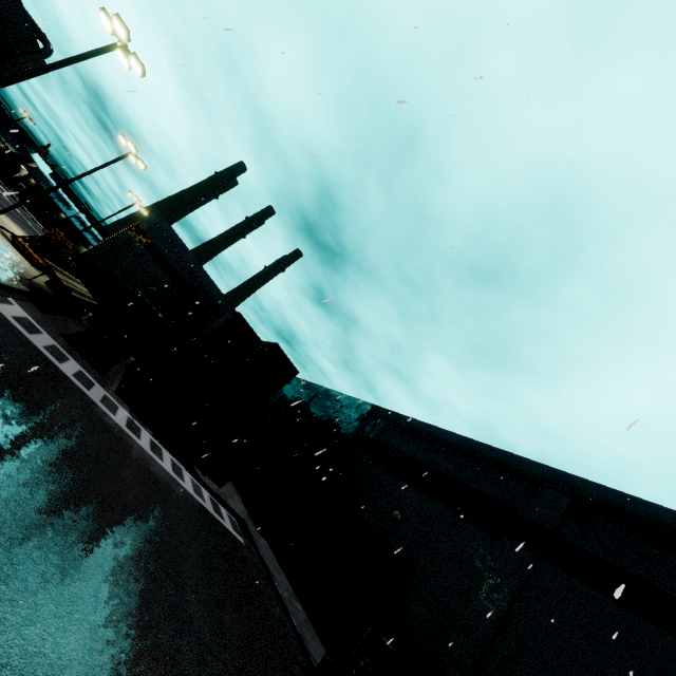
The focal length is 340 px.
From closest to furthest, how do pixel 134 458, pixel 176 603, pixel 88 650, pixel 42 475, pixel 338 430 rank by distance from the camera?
1. pixel 88 650
2. pixel 42 475
3. pixel 176 603
4. pixel 134 458
5. pixel 338 430

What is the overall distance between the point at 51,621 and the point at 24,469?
3.06 m

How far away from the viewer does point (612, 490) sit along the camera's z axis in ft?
39.5

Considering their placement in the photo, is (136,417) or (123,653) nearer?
(123,653)

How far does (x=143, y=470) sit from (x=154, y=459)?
90.9 inches

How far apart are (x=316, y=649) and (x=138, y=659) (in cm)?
956

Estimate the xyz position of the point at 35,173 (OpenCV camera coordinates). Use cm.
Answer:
(-7090, -3848, 7919)

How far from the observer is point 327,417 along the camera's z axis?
90.7 ft

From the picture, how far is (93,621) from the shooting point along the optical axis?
16.3ft

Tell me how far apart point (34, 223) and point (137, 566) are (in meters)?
80.8

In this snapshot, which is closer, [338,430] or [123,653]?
[123,653]

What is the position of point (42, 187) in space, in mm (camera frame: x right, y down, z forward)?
(-68510, -34929, 78438)

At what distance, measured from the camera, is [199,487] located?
16.7 metres

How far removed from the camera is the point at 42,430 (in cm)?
789

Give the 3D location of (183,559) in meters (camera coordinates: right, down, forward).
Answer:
(-4.16, 5.94, 9.08)

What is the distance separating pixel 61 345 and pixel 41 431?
9097 mm

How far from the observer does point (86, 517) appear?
676 cm

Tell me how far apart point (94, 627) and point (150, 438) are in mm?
12129

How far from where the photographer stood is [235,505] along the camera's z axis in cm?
1961

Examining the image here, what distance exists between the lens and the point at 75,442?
29.1ft

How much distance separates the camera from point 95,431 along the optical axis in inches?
419

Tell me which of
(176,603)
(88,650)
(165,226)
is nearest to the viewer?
(88,650)

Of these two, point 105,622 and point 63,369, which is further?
point 63,369
